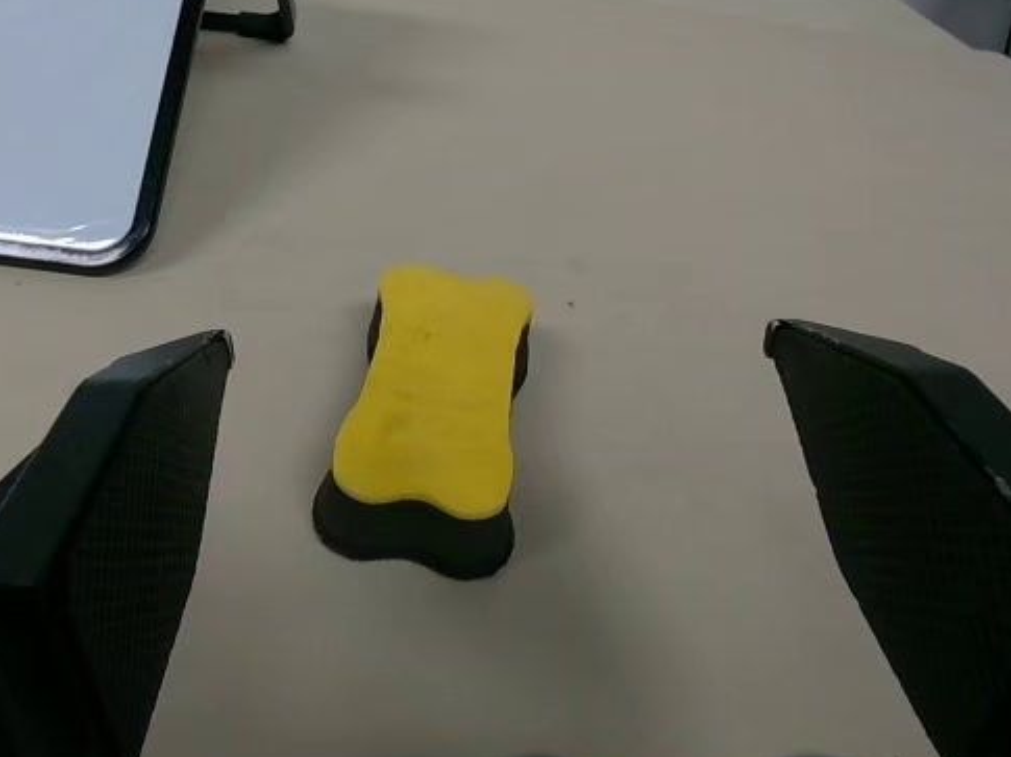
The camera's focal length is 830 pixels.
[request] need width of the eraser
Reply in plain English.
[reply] In reality, the eraser is 34 millimeters wide.
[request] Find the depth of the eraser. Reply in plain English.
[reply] The distance between the lens and the eraser is 176 millimeters.
